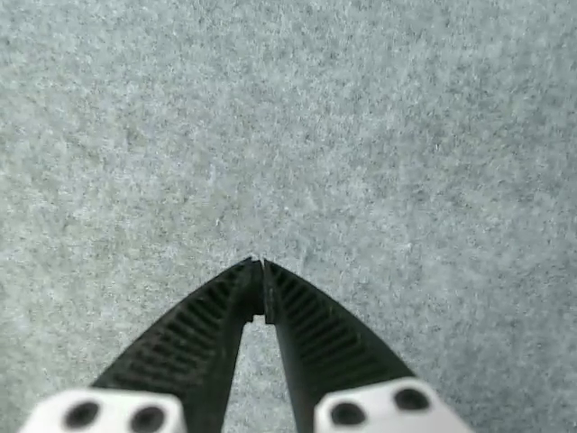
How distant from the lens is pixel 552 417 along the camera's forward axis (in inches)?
9.82

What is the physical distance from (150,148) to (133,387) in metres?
0.172

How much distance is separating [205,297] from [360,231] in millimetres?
138

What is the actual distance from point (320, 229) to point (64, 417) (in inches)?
6.90

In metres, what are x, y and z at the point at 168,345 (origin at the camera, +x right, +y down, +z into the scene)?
(-0.026, 0.030, 0.092)

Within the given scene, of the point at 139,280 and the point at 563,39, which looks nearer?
the point at 563,39

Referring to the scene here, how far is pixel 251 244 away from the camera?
0.782 feet

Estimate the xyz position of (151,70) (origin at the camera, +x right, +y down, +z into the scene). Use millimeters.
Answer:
(-71, -75, 221)

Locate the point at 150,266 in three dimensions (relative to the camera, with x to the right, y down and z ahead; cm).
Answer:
(-7.9, 3.3, 24.5)

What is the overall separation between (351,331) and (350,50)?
16.1 centimetres

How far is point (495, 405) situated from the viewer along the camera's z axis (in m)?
0.250

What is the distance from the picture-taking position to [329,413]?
7.3 cm

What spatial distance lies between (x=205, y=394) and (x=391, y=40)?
191 millimetres

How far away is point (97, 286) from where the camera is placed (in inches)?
9.86

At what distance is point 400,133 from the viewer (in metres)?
0.220

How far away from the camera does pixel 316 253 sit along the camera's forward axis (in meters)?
0.236

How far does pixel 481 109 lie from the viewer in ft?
0.704

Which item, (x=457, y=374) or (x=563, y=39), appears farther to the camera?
(x=457, y=374)

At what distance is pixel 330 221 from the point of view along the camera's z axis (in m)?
0.232
